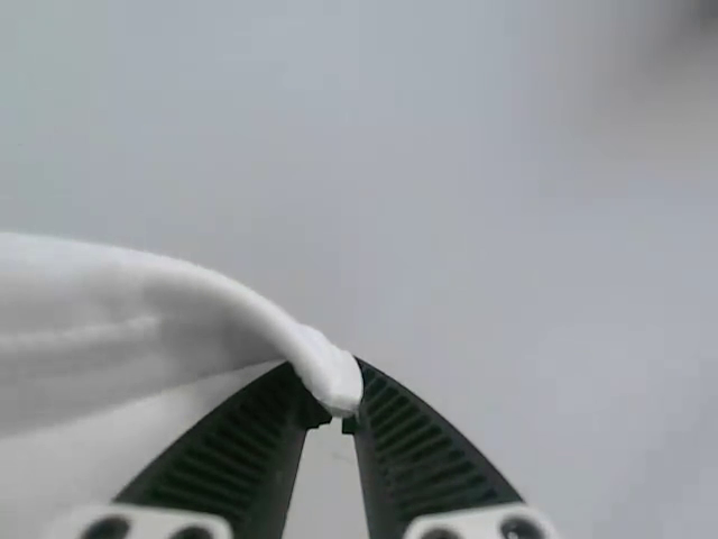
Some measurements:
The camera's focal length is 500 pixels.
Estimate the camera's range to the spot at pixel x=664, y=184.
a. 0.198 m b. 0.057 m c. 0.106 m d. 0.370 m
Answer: d
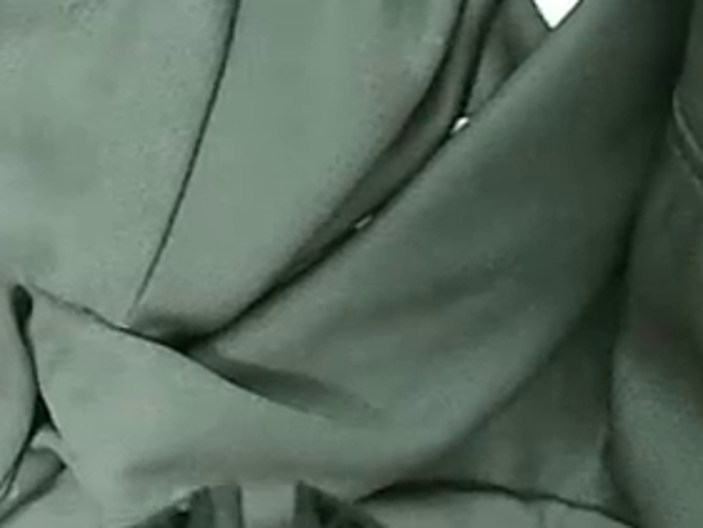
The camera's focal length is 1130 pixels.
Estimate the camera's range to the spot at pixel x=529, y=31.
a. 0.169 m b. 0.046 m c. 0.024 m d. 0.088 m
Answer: a
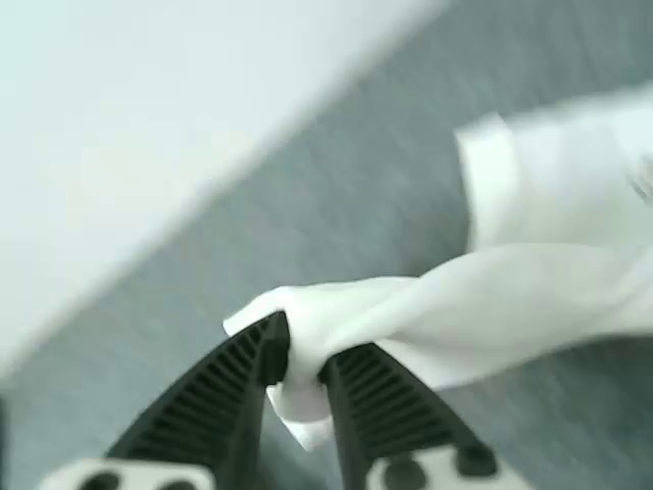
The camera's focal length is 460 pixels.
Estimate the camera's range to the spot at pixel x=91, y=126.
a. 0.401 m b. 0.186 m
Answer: a
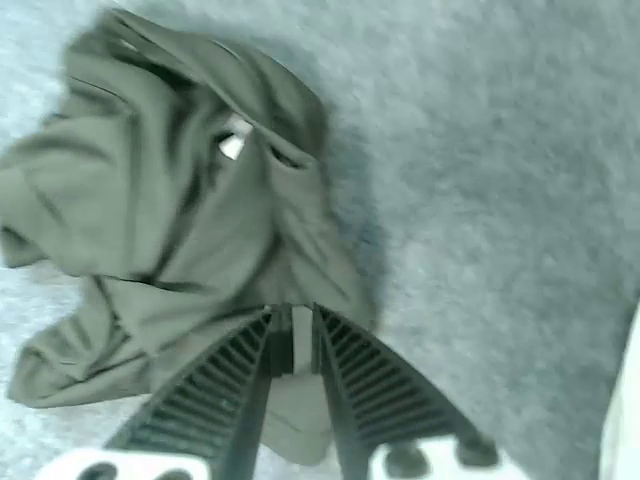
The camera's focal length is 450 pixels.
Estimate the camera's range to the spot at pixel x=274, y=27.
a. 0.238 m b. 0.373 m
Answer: a
